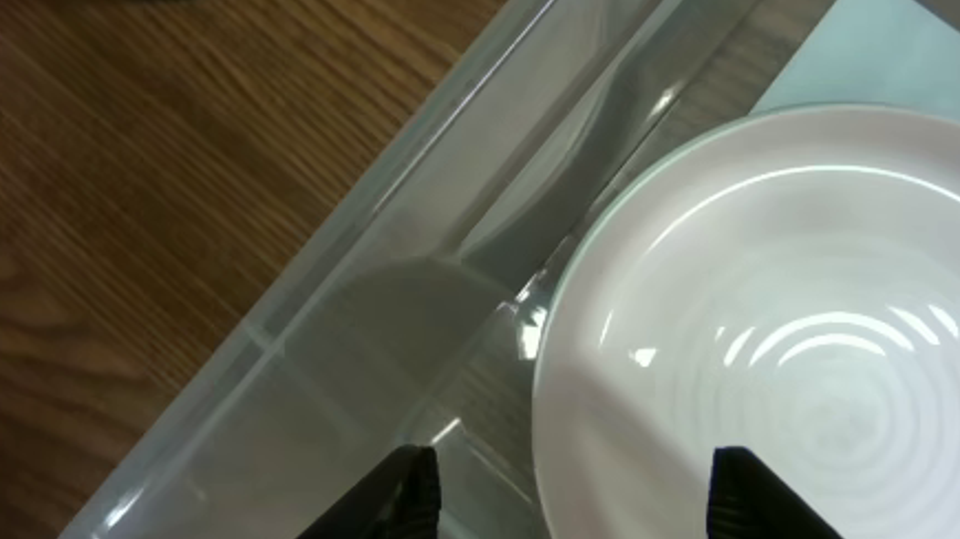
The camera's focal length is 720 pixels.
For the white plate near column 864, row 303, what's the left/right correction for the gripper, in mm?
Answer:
The lateral shift required before the jaws line up with the white plate near column 864, row 303 is 97 millimetres to the right.
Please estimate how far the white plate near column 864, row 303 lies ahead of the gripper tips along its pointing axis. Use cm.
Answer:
Projected onto the approach axis, the distance from the fingertips to the white plate near column 864, row 303 comes to 12.8 centimetres.
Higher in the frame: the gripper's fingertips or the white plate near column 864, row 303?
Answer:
The white plate near column 864, row 303 is higher in the frame.
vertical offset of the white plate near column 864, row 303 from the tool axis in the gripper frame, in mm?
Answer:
The up/down offset of the white plate near column 864, row 303 from the tool axis, in the tool frame, is 47 millimetres down.
